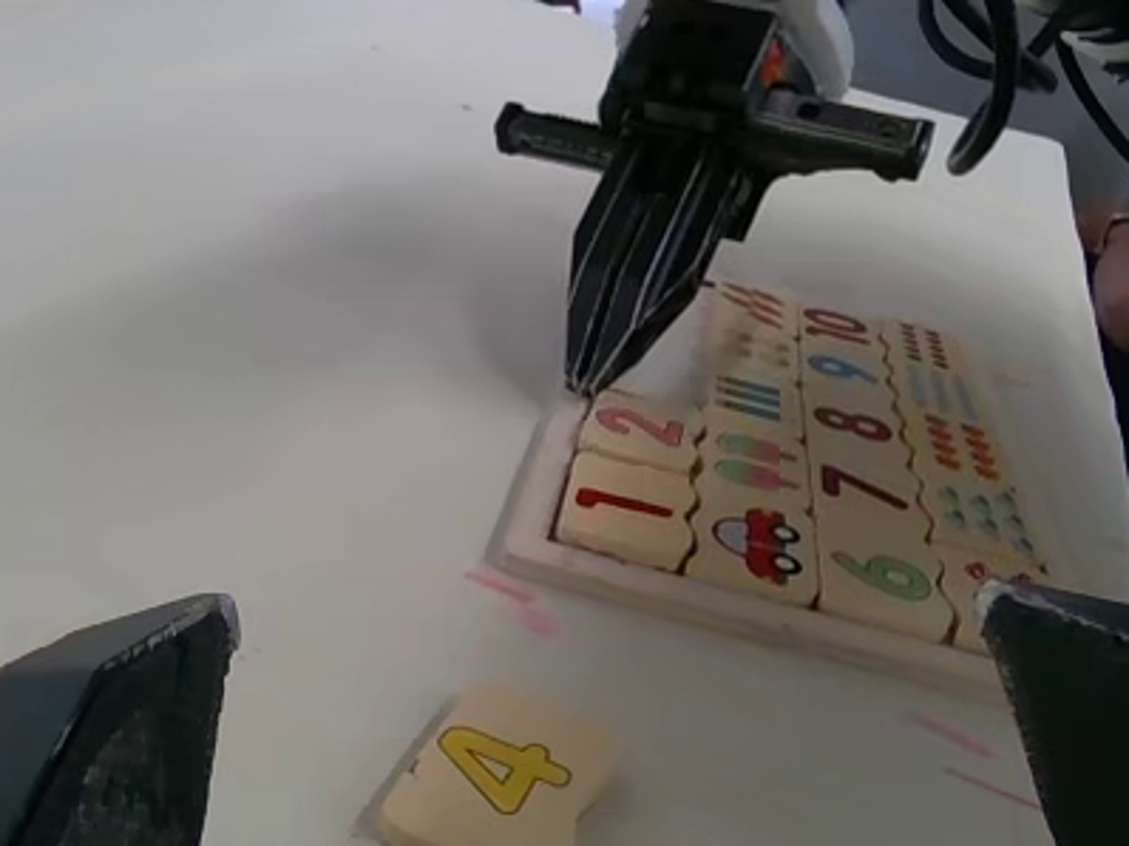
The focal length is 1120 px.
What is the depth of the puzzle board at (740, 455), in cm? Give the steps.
True size ≈ 12.3 cm
Edge pixels: (553, 406), (1046, 536)
Size in pixels = √((1046 - 553)² + (536 - 406)²) = 510 px
Distance = focal length · true size / size in pixels = 1120 · 12.3 / 510 = 27.0 cm
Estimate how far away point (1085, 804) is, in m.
0.085
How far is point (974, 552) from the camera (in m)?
0.253
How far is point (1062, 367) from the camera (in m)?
0.378
